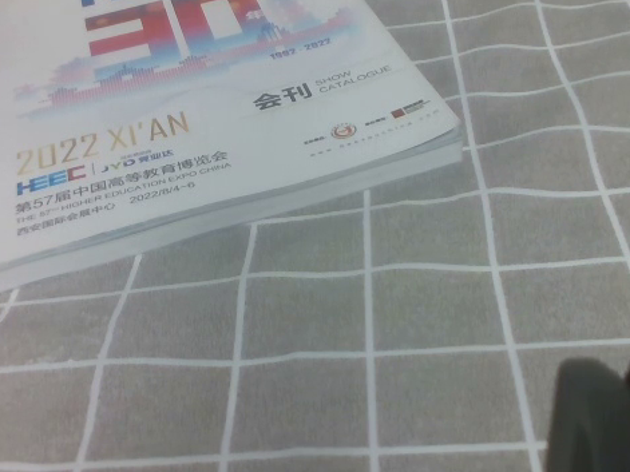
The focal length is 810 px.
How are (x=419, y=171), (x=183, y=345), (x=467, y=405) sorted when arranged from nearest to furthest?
(x=467, y=405)
(x=183, y=345)
(x=419, y=171)

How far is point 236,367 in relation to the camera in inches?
11.05

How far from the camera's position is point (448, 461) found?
0.789ft

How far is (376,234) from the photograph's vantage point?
12.63 inches

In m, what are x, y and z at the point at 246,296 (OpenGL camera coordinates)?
(-0.026, -0.023, -0.306)

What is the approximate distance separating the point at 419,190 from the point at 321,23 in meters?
0.129

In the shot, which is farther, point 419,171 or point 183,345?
point 419,171

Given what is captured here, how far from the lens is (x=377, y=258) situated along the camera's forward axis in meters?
0.311

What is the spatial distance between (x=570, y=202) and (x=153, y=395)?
0.174 meters

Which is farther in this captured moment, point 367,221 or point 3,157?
point 3,157

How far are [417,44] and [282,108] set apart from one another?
0.094m

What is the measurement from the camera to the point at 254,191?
0.332m

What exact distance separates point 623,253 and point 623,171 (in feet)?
0.154

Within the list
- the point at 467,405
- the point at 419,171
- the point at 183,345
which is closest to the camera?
the point at 467,405

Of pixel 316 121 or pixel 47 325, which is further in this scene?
pixel 316 121

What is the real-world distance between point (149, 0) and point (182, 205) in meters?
0.182

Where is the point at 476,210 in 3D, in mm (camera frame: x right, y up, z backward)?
(64, 10, -322)

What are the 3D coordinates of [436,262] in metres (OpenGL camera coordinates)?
(0.046, -0.010, -0.304)

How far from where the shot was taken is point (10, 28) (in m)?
0.464

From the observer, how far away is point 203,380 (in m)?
0.278

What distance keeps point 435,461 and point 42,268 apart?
0.179 meters

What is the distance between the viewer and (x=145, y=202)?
33.6cm

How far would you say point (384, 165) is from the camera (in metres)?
0.338
